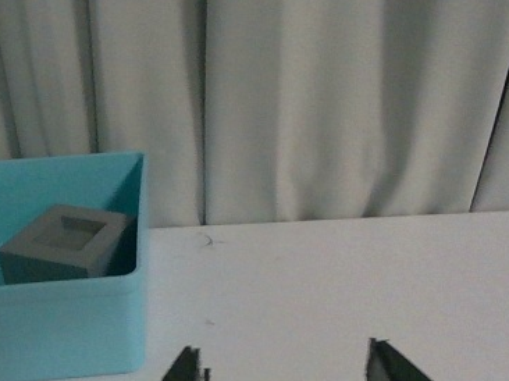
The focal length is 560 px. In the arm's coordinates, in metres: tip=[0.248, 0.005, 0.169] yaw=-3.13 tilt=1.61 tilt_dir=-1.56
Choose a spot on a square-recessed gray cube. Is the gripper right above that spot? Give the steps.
Square-recessed gray cube: pixel (74, 242)
Going straight down, the gripper lands: below the image
Gap right in the image: about -0.143 m
Gap up in the image: about 0.355 m
Image right, in the arm's axes = (cos(yaw), sin(yaw)) = (cos(-3.13), sin(-3.13)) = (-1.000, -0.012)
Image up, in the arm's axes = (-sin(yaw), cos(yaw)) = (0.012, -1.000)
Move = gap right * image right + gap up * image up = -0.143 * (-1.000, -0.012) + 0.355 * (0.012, -1.000) = (0.147, -0.353) m
New position = tip + move = (0.248, 0.005) + (0.147, -0.353) = (0.395, -0.348) m
Distance to move = sqrt(0.147^2 + (-0.353)^2) = 0.382 m
Lined up (within 0.02 m)? 0.382 >= 0.02, so no
